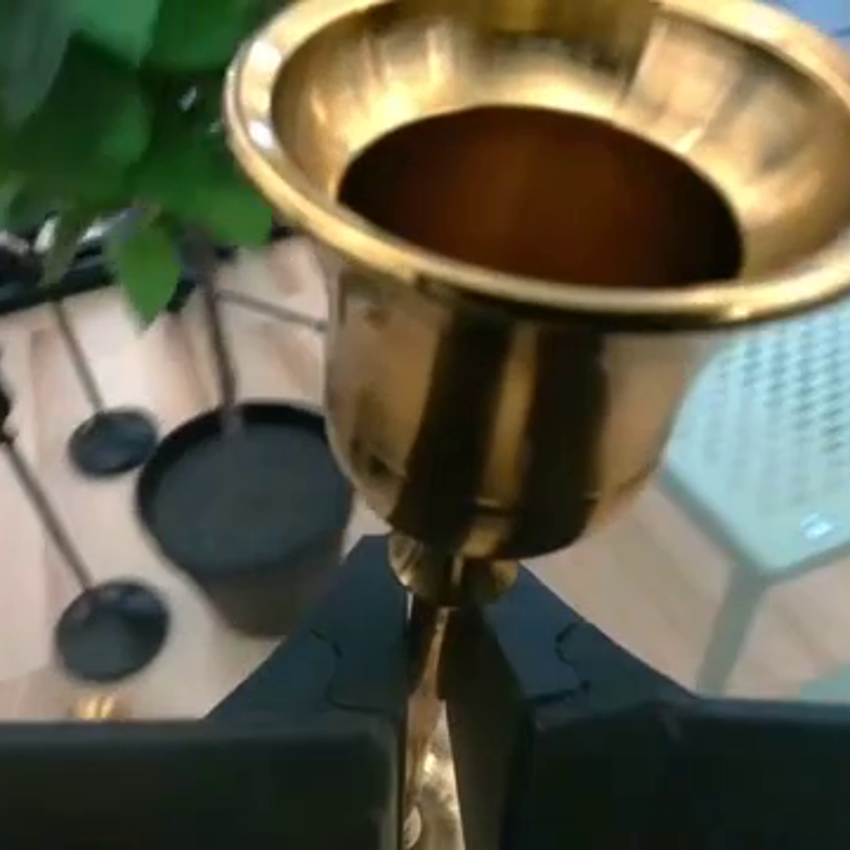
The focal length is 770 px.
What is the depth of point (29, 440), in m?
0.60
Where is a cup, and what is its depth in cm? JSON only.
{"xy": [572, 213], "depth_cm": 8.4}
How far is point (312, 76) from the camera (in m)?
0.07
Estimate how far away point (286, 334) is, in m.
0.67
